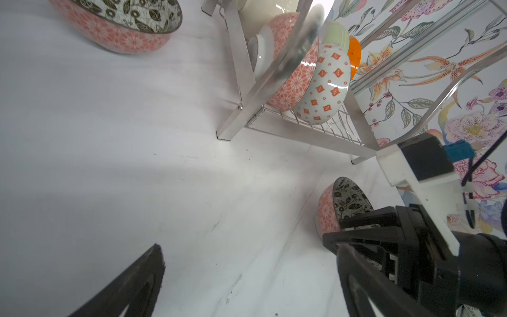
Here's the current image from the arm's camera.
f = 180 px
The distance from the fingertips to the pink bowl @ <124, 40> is 19.3 centimeters.
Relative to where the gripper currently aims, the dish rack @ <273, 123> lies 3.0 centimeters to the right and 2.2 centimeters up.
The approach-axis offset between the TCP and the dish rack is 14.6 centimeters.
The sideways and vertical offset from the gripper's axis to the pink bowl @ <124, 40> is 11.0 centimeters to the left and 10.1 centimeters up.
